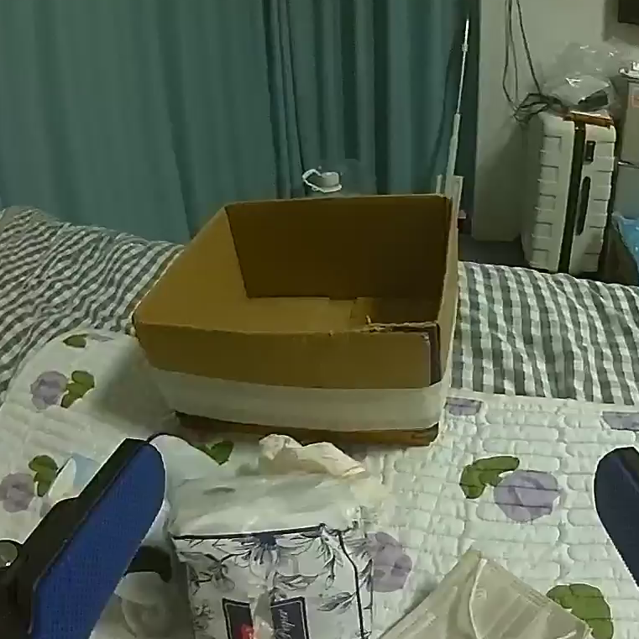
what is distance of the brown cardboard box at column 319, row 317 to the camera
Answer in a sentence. As far as I can tell, the brown cardboard box at column 319, row 317 is 493 mm from the camera.
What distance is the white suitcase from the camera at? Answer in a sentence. The white suitcase has a depth from the camera of 1628 mm.
